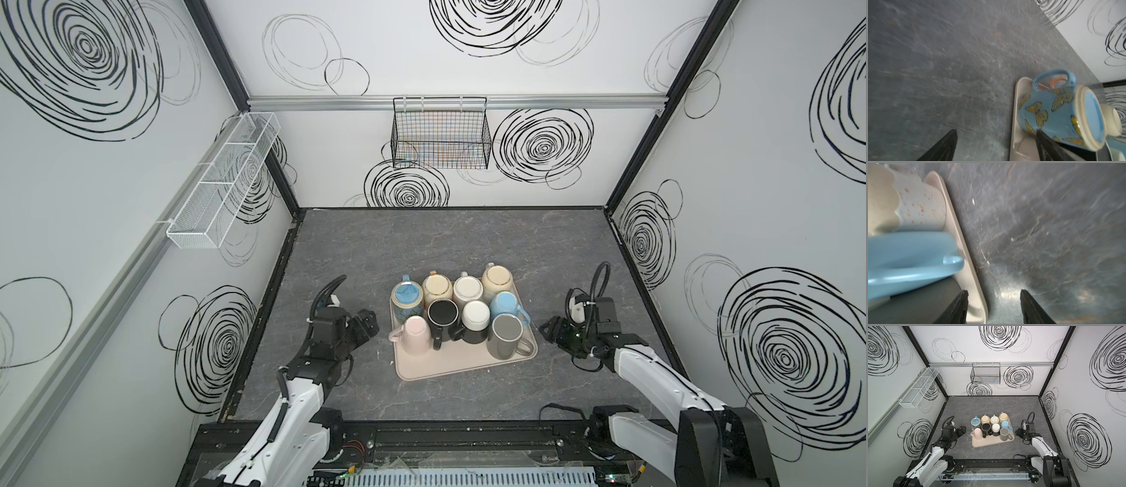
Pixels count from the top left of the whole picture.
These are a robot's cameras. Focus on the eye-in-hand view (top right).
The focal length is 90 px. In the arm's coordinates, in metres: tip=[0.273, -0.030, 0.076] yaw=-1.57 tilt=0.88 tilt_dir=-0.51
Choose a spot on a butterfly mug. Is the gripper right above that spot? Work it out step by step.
Butterfly mug: at (1049, 111)
Spot straight below the gripper: (973, 124)
Error right in the image ≈ 0.093 m
Error up in the image ≈ 0.020 m
Image right, in the arm's axes = (cos(yaw), sin(yaw)) = (cos(-1.57), sin(-1.57)) = (0.001, -1.000)
Image up, in the arm's axes = (-sin(yaw), cos(yaw)) = (1.000, 0.001)
Move = error right × image right + error up × image up = 0.093 × (0.001, -1.000) + 0.020 × (1.000, 0.001) = (0.020, -0.093) m
New position = tip + move = (0.273, -0.030) + (0.020, -0.093) = (0.293, -0.123) m
Distance to move = √(0.020² + (-0.093)²) = 0.095 m
Lined up (within 0.02 m)? 0.095 ≥ 0.02, so no
